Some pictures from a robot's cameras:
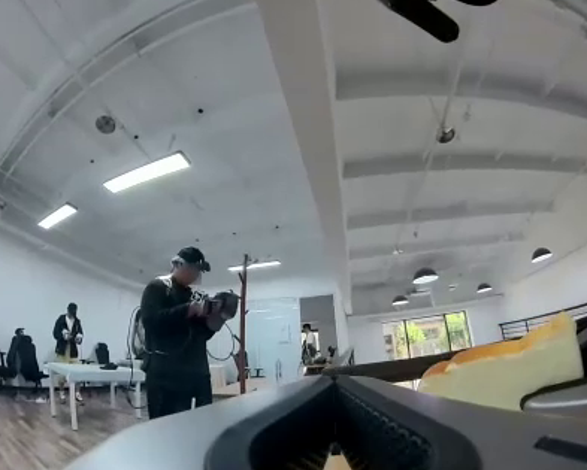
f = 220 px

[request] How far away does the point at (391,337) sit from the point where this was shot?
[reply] It's 519 centimetres away.
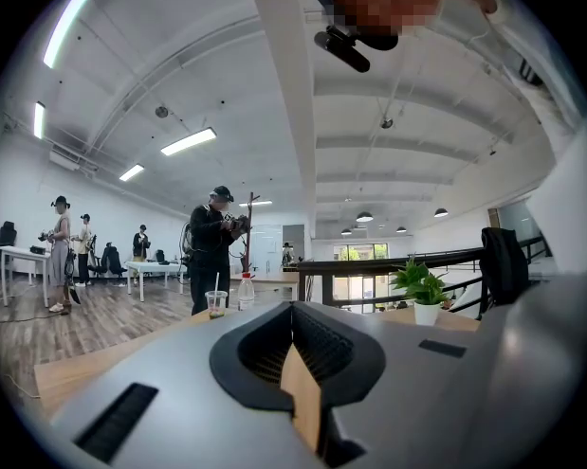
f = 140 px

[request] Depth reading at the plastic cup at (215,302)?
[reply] About 55 centimetres.
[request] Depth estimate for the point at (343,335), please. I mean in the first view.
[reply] The depth is 512 centimetres.
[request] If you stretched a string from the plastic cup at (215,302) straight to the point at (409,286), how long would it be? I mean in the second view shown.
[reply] Close to 80 centimetres.
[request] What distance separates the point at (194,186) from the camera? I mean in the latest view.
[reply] I'd say 475 centimetres.
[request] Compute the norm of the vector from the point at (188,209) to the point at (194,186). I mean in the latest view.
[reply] Around 140 centimetres.
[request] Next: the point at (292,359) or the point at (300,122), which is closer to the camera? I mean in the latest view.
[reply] It's the point at (292,359).
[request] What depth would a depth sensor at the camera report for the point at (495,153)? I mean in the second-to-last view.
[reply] I'd estimate 296 centimetres.
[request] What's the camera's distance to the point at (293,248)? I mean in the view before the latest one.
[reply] It's 608 centimetres away.
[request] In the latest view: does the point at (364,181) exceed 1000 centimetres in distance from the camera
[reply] no
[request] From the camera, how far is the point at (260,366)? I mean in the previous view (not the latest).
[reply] Around 498 centimetres.
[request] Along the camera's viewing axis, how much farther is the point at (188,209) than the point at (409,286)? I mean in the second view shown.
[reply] by 512 centimetres
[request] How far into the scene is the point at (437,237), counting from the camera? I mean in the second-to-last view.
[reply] Around 529 centimetres.
